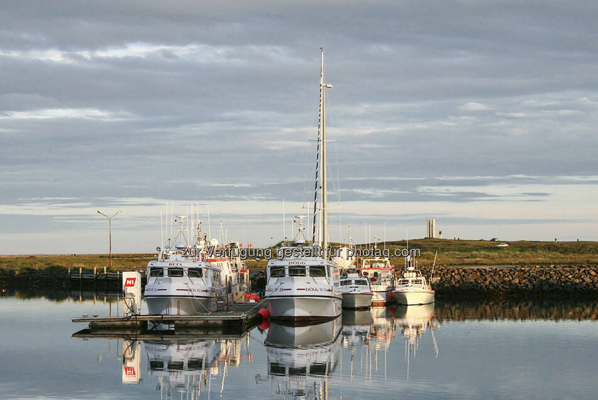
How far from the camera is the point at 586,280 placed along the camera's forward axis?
75709 mm

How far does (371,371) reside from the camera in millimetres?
32296

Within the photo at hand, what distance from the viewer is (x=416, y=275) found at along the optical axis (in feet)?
240

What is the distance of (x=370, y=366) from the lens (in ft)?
110

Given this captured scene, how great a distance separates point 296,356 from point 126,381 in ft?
28.8

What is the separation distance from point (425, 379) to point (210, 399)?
8.69 meters

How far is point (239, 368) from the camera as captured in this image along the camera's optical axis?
32787 millimetres

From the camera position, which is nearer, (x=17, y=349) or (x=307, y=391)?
(x=307, y=391)

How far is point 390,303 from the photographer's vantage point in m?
67.8

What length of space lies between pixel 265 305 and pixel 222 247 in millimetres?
9926

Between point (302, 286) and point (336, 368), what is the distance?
13840 mm

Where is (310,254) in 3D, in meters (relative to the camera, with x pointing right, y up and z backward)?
(0.76, -3.65, -53.42)

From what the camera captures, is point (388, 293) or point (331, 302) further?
point (388, 293)

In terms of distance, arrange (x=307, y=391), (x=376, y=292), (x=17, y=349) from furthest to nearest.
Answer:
(x=376, y=292)
(x=17, y=349)
(x=307, y=391)

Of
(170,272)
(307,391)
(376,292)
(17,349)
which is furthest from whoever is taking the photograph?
(376,292)

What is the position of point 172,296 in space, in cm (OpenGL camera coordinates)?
(-734, -559, -4609)

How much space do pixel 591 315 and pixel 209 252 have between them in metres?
28.7

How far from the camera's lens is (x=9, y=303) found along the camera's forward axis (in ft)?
232

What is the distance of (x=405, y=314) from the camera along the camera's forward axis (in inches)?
2292

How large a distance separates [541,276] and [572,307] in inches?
602

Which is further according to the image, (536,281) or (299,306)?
(536,281)

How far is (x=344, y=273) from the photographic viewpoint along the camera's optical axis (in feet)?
234

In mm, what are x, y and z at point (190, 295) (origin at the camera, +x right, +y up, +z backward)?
(-6366, -5629, -46675)
